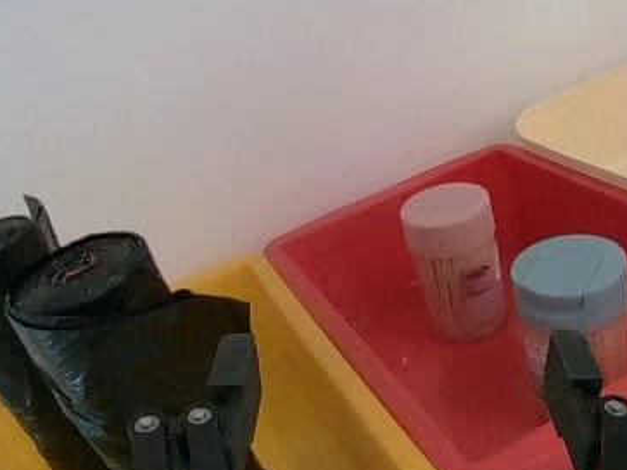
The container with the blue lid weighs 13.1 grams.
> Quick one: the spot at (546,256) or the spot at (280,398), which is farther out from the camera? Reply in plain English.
In this photo, of the spot at (280,398) and the spot at (546,256), the more distant one is the spot at (280,398).
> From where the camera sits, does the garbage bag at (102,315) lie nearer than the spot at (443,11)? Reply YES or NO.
YES
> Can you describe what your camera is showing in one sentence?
Black rolls that look like garbage bags sit in a yellow tray, next to a red tray holding two small lidded containers, one with a pink lid and one with a blue lid, with dark gripper fingers in the foreground.
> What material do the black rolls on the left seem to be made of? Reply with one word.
Plastic
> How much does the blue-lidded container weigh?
13.1 grams
